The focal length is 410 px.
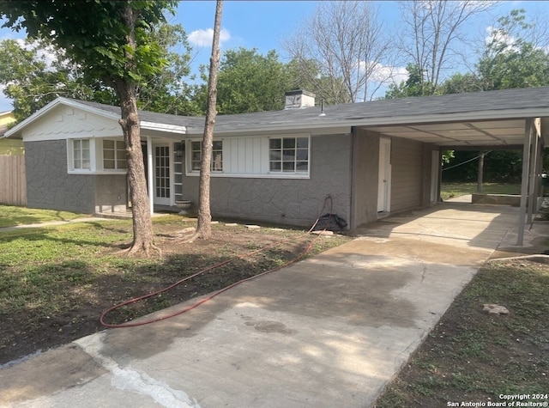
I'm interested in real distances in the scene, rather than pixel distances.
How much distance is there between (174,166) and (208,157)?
4977mm

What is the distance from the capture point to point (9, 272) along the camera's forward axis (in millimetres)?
5645

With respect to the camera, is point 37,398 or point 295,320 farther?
point 295,320

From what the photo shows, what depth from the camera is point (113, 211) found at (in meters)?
12.6

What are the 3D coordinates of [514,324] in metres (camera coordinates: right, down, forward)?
(2.38, 1.19, 4.06)

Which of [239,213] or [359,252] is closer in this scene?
[359,252]

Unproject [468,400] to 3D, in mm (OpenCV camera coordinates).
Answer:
(1297, 1311, 2732)

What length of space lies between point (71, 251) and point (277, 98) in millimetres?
25671

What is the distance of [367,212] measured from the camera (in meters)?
10.6

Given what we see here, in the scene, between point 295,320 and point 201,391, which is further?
point 295,320

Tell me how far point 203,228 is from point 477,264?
4995 mm

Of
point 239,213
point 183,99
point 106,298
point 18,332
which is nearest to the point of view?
point 18,332

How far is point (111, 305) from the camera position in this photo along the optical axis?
179 inches

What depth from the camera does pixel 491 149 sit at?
658 inches

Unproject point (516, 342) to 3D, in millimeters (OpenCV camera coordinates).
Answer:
(2171, 1237, 3668)

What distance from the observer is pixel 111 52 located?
5.59 metres

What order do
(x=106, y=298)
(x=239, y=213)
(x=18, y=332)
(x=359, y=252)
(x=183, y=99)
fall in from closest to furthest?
(x=18, y=332) → (x=106, y=298) → (x=359, y=252) → (x=239, y=213) → (x=183, y=99)

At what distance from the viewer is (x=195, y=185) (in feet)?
40.4

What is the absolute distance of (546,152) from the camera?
19031 mm

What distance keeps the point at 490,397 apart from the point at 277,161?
8409 millimetres

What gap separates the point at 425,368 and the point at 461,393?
0.37 m

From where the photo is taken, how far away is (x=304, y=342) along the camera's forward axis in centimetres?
363

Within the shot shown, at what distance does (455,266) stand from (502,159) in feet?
87.0
